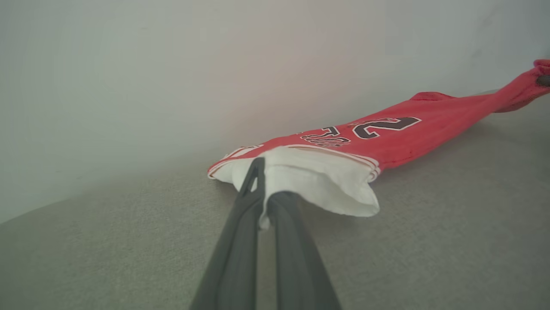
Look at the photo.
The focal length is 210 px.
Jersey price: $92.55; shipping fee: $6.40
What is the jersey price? The jersey price is $92.55.
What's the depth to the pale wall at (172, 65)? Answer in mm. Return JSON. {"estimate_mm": 378}
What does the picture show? A dark gripper is at the white end of a red and white piece of fabric with dark lettering, lying on a grey surface by a pale wall.
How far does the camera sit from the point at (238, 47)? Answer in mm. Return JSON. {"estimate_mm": 392}
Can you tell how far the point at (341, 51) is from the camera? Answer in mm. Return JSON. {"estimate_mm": 454}
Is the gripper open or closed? Mostly closed
